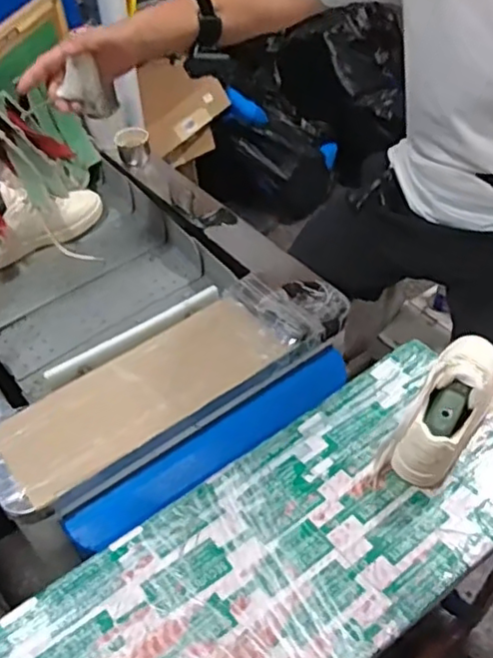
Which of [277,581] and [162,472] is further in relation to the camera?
[162,472]

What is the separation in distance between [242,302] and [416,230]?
415mm

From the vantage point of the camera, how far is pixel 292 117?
2.538 meters

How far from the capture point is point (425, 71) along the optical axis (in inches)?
41.23

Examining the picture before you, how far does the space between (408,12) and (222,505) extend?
0.802 meters

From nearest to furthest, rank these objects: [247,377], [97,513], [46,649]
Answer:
[46,649] < [97,513] < [247,377]

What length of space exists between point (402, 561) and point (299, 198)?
5.806ft

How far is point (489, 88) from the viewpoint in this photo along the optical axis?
1001mm

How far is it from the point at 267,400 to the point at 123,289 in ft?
1.181

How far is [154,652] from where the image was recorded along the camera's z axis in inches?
28.27

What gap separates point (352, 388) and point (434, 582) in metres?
0.321

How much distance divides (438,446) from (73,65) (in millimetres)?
692

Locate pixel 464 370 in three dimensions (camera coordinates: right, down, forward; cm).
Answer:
(28.5, 5.7, 82.7)

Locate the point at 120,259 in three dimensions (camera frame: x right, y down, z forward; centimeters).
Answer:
(-24.0, -12.8, 121.1)

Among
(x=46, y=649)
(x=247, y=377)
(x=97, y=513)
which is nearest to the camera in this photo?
(x=46, y=649)

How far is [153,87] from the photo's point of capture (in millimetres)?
1729

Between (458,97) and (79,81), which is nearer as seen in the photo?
(79,81)

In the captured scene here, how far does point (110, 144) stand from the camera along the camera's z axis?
54.29 inches

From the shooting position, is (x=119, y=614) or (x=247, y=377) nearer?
(x=119, y=614)

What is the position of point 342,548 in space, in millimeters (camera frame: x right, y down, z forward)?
(126, 289, 805)

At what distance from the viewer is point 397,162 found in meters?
1.269

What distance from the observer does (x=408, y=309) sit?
1771 millimetres

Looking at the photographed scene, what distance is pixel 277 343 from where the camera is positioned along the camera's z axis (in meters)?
0.960
